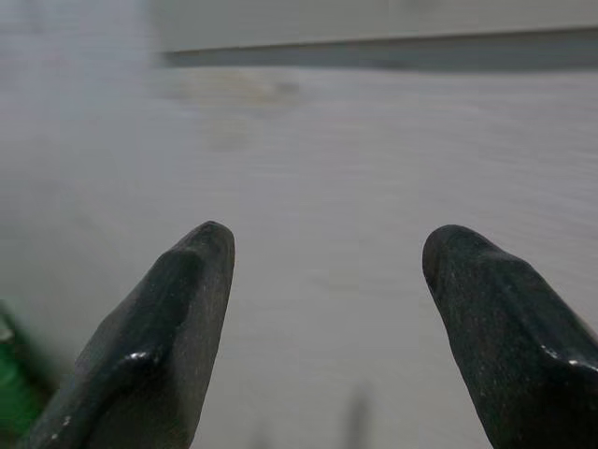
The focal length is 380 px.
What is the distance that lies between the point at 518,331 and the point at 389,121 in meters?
0.099

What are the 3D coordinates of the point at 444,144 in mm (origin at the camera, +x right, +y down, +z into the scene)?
(52, -27, 136)

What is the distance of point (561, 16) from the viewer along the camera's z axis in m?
0.102

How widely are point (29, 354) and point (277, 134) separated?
931 mm

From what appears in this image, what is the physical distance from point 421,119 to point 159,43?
0.137m

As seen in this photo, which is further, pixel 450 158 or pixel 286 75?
pixel 286 75

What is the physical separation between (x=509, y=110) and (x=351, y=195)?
0.069 m

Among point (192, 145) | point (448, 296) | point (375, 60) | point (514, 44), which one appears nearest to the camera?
point (448, 296)

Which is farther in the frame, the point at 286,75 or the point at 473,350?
the point at 286,75

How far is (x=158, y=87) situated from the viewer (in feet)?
0.674

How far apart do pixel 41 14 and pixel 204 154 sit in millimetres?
149

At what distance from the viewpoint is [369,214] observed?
0.166 meters

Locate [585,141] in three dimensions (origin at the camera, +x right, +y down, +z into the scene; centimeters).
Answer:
(8.5, -2.3, 11.2)

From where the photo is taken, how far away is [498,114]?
12.2cm

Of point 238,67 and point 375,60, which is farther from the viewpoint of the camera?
point 238,67

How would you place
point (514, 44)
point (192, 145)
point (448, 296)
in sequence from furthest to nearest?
point (192, 145) → point (514, 44) → point (448, 296)

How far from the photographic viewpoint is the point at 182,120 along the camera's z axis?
0.678ft

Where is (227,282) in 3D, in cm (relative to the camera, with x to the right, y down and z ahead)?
(-1.8, 1.6, 9.4)

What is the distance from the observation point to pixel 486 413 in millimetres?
71

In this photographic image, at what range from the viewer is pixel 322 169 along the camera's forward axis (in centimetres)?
17.0

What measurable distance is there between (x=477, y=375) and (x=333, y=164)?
0.109m

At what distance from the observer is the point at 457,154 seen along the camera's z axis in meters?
0.135

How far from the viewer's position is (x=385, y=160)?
0.151 metres
